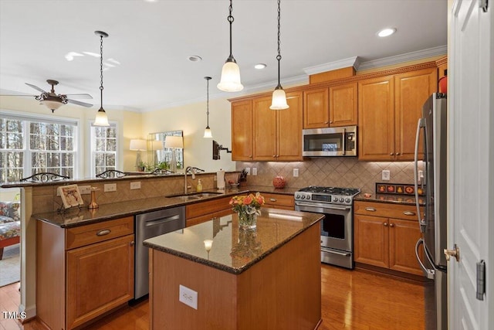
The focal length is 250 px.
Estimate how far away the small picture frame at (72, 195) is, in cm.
238.3
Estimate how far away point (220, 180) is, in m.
4.234
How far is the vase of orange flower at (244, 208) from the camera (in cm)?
168.1
